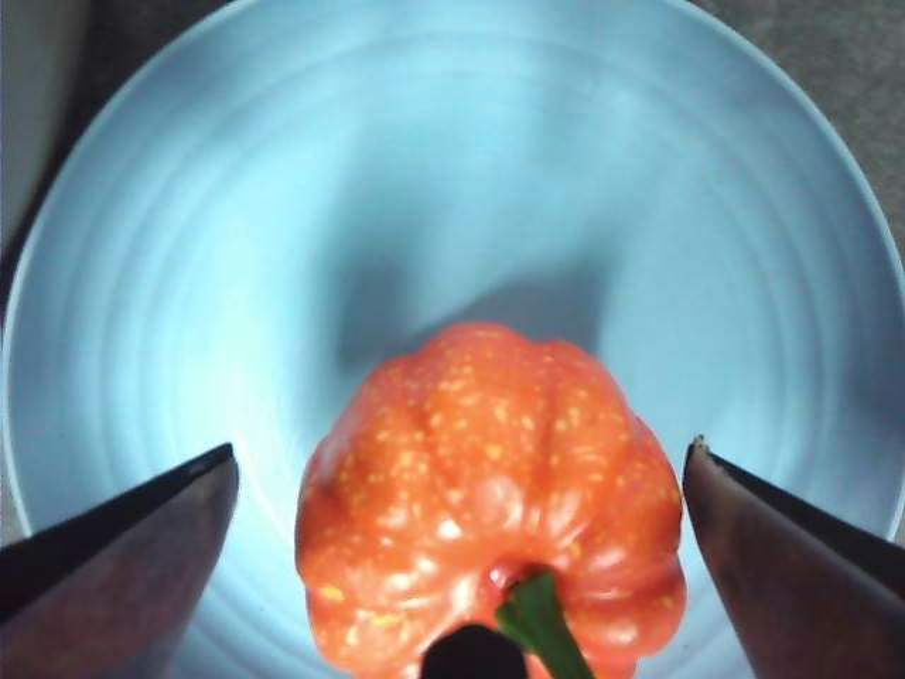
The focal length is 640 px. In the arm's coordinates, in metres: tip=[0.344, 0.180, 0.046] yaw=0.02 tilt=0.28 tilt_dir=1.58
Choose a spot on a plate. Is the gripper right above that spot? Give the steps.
Plate: at (321, 183)
Spot straight below the gripper: (463, 460)
Offset right in the image ~ -0.035 m
Offset up in the image ~ 0.061 m
Image right, in the arm's axes = (cos(yaw), sin(yaw)) = (cos(0.02), sin(0.02)) = (1.000, 0.020)
Image up, in the arm's axes = (-sin(yaw), cos(yaw)) = (-0.020, 1.000)
Move = offset right * image right + offset up * image up = -0.035 * (1.000, 0.020) + 0.061 * (-0.020, 1.000) = (-0.036, 0.060) m
Goal = tip + move = (0.344, 0.180) + (-0.036, 0.060) = (0.308, 0.240) m
Length of the move = sqrt((-0.036)**2 + 0.060**2) = 0.070 m
Lined up (within 0.02 m)? 0.070 >= 0.02, so no
